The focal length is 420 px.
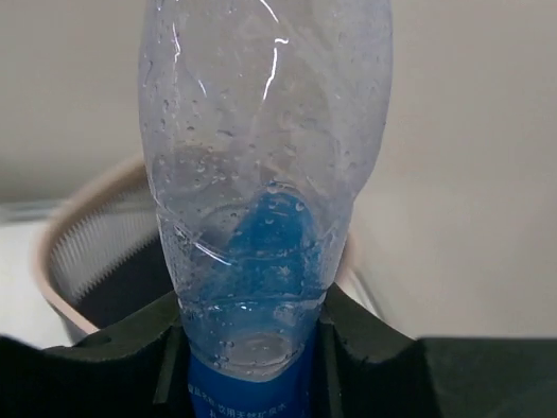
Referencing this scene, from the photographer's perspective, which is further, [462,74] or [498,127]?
[462,74]

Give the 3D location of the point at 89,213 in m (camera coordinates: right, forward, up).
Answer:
(-0.178, 0.392, -0.005)

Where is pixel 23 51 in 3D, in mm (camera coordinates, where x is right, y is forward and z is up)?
(-377, 612, 233)

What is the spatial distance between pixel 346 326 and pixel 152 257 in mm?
454

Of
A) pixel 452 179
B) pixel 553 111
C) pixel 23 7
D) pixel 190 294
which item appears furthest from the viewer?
pixel 23 7

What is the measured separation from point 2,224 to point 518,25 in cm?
82.7

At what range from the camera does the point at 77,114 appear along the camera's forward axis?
70.0 centimetres

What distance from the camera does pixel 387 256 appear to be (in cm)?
69.3

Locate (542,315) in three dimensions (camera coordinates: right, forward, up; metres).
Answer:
(0.270, 0.420, -0.109)

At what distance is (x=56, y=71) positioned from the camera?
64.4 cm

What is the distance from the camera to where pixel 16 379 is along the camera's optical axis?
0.038 meters

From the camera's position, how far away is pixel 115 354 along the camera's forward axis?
0.063m

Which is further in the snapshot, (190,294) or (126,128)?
(126,128)

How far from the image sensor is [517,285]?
0.448 metres

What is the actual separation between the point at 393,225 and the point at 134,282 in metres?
0.403

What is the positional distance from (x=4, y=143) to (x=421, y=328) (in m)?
0.743

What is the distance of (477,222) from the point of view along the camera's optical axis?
495 millimetres

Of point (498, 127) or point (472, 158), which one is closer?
point (498, 127)

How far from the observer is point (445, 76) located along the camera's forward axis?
528mm

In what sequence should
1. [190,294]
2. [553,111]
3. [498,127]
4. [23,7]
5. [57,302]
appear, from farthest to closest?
1. [23,7]
2. [498,127]
3. [553,111]
4. [57,302]
5. [190,294]

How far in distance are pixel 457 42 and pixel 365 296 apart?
442 millimetres

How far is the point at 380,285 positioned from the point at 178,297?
671 mm

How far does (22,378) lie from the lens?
0.127 feet
